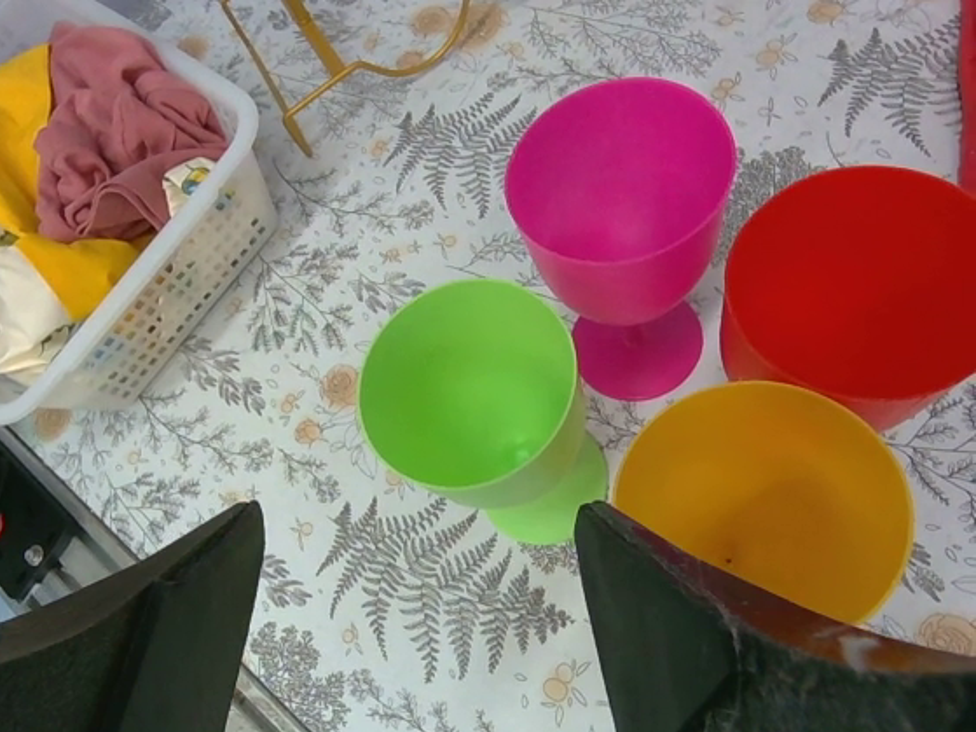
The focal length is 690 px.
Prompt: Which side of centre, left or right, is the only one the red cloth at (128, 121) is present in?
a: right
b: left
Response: b

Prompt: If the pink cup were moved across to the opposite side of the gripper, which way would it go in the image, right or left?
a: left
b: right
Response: a

